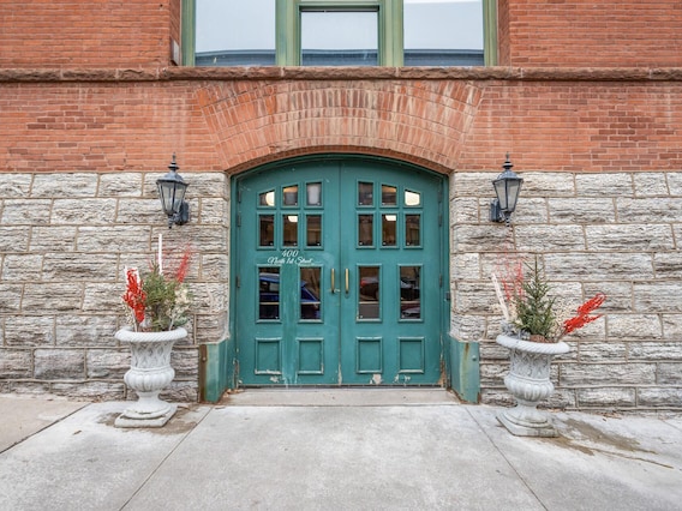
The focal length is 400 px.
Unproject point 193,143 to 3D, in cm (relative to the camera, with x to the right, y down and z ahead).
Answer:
(-169, -129, 463)

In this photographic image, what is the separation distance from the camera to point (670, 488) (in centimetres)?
292

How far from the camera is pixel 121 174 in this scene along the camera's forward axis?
4.62 metres

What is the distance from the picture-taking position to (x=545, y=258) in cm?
451

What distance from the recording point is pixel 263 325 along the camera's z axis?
16.1 feet

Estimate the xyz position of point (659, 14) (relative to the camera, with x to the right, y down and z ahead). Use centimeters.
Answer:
(370, -280, 463)

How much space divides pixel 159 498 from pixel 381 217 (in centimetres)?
348

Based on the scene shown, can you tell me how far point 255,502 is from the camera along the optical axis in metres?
2.71

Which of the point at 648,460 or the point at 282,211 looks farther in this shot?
the point at 282,211

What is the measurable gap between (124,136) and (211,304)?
2.19m

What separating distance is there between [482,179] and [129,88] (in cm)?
420

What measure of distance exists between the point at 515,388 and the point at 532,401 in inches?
7.8

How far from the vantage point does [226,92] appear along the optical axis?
4625 mm

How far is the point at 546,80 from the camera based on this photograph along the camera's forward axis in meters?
4.60

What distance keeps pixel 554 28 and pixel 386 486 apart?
16.9ft

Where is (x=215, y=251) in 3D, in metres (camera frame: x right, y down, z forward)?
(-1.43, -0.05, 4.57)

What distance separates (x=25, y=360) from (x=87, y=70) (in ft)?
11.1

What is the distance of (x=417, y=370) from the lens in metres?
4.89

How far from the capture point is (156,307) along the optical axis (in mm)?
3992

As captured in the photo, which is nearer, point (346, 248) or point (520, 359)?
point (520, 359)

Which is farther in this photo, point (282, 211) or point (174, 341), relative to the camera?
point (282, 211)
